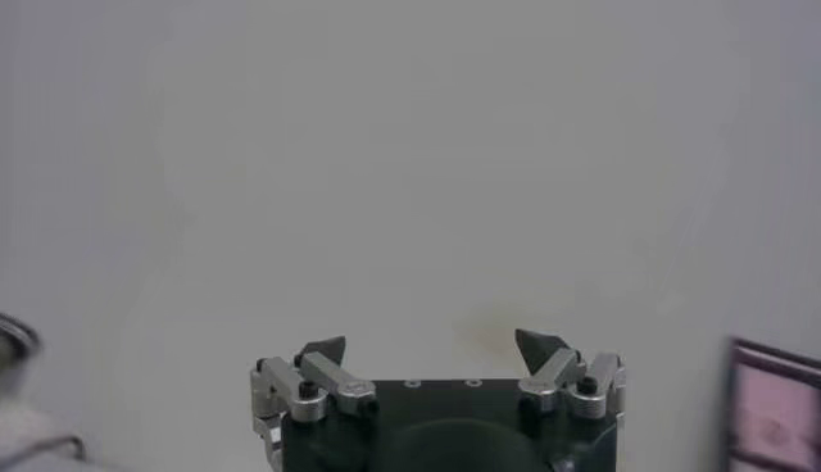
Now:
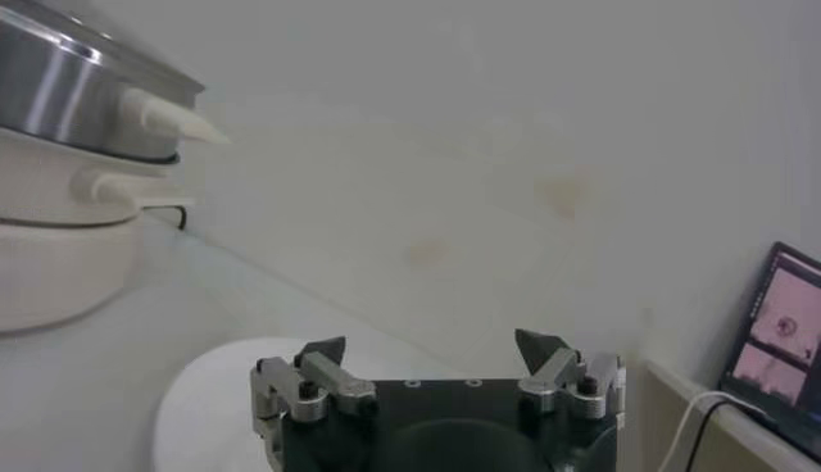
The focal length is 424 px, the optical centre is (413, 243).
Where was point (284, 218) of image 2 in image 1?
[198, 420]
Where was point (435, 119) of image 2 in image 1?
[346, 282]
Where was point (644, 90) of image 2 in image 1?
[552, 211]
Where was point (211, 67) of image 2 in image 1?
[106, 270]
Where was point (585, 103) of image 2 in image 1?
[496, 235]
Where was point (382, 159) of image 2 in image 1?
[298, 334]
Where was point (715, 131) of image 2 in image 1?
[633, 237]
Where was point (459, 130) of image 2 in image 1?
[373, 288]
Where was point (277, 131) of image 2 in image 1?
[182, 324]
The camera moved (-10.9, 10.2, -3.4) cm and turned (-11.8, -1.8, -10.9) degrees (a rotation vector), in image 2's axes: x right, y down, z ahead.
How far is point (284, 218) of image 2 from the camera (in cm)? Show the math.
Match in image 1: (198, 420)
Lens distortion: small
Without the rotation = (198, 420) rotated by (11.8, 1.8, 10.9) degrees = (205, 284)
Disparity in x = 205 - 284 = -79 px
Pixels from centre = 205 - 413 = -208 px
Depth = (focal length * move right - pixels from centre * move ahead) / disparity = (424 * (-10.9) - (-208) * (-3.4)) / (-79) = (-4621.6 - 707.2) / (-79) = -5328.8 / (-79) = 67.5 cm
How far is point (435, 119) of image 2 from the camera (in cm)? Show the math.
Match in image 1: (346, 282)
Lens distortion: small
Without the rotation = (346, 282) rotated by (11.8, 1.8, 10.9) degrees = (361, 183)
Disparity in x = 361 - 435 = -74 px
Pixels from centre = 361 - 413 = -52 px
Depth = (focal length * move right - pixels from centre * move ahead) / disparity = (424 * (-10.9) - (-52) * (-3.4)) / (-74) = (-4621.6 - 176.8) / (-74) = -4798.4 / (-74) = 64.8 cm
